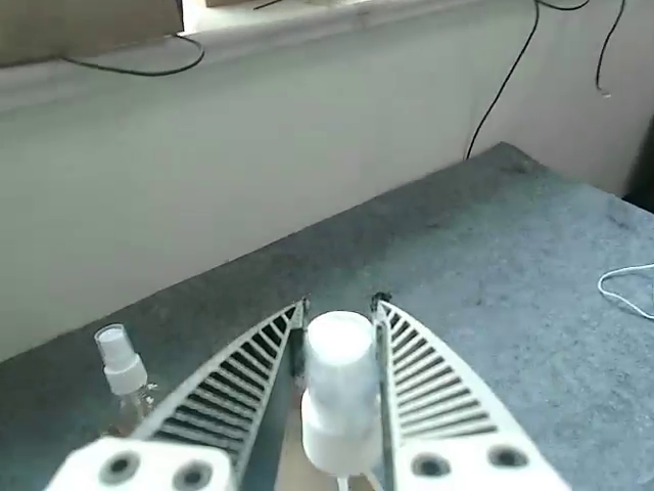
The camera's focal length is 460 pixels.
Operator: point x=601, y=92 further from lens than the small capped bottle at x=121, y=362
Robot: yep
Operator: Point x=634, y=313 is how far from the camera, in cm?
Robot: 46.5 cm
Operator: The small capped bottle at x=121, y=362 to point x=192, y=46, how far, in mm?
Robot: 236 mm
